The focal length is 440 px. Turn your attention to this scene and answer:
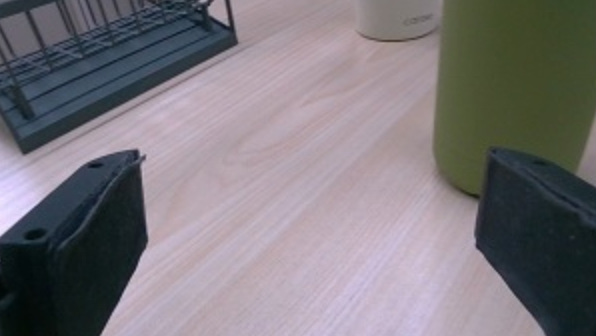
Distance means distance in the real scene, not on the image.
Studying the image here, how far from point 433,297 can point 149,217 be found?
15.3cm

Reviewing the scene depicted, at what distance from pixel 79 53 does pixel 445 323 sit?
363 mm

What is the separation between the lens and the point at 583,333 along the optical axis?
2.81 inches

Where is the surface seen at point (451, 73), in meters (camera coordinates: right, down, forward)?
(0.070, -0.044, 0.200)

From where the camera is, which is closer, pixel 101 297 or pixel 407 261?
pixel 101 297

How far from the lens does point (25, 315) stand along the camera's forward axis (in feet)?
0.21

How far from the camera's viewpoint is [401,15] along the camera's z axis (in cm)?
38.6

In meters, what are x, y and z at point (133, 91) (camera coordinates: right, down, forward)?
(-0.143, -0.067, 0.365)

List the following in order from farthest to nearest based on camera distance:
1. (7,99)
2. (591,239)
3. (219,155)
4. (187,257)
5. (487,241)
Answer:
(7,99) → (219,155) → (187,257) → (487,241) → (591,239)

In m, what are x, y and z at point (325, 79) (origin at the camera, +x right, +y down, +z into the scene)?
(0.022, -0.074, 0.359)

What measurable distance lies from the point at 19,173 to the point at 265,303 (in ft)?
0.71

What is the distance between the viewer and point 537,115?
0.18m

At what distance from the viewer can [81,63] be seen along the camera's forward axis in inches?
14.61

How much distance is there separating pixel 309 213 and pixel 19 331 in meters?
0.17

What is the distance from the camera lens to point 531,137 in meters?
0.19

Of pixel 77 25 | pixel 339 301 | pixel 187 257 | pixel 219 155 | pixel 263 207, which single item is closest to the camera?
pixel 339 301

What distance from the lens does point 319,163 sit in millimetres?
267

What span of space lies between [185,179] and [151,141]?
61 millimetres

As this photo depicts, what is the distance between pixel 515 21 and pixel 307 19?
349 millimetres

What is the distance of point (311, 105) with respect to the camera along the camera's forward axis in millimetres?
326

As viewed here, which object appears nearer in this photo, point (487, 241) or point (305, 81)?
point (487, 241)

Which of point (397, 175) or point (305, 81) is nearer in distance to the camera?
point (397, 175)

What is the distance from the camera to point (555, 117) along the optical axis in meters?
0.18
